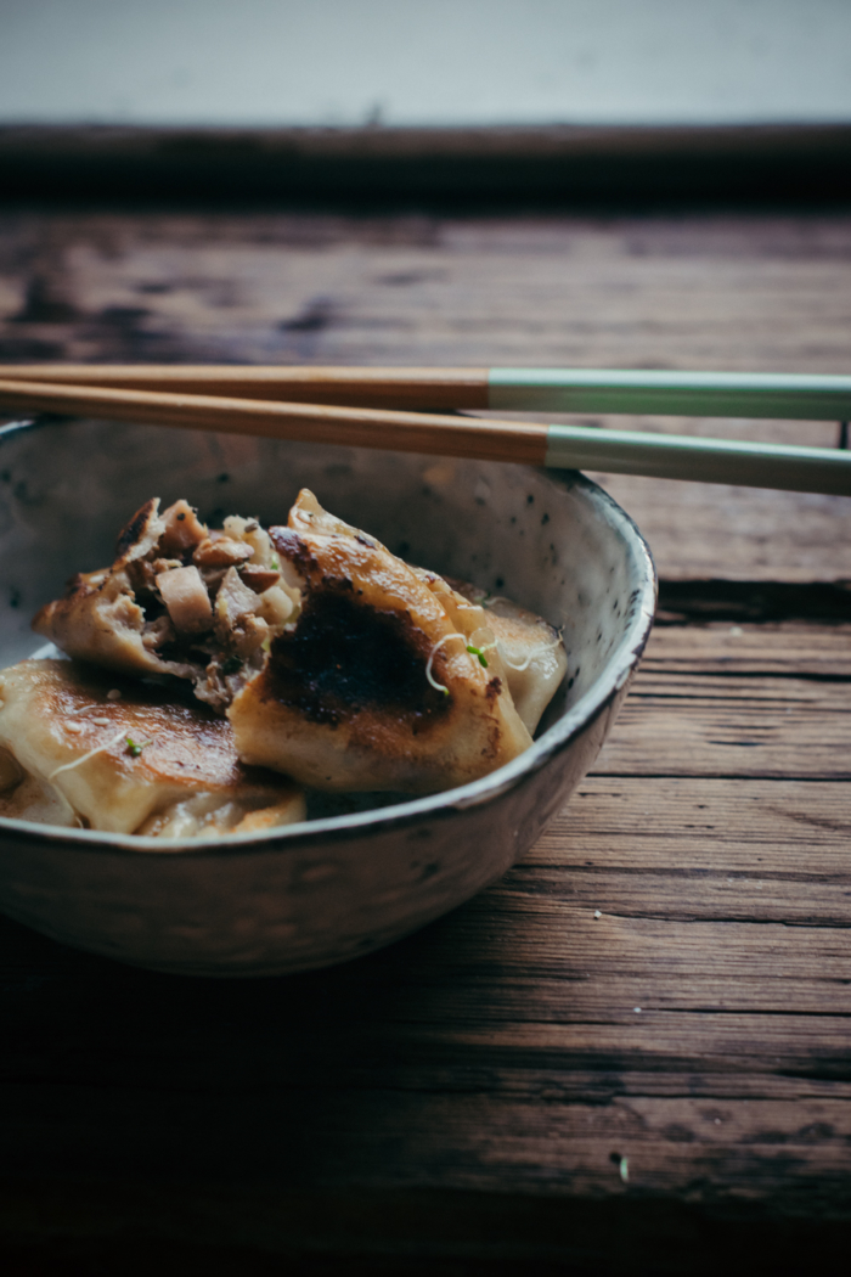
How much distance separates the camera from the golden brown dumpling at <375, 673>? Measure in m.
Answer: Looks like 0.211 metres.
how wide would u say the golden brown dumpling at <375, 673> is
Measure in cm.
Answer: Around 6.0 centimetres, I'd say.
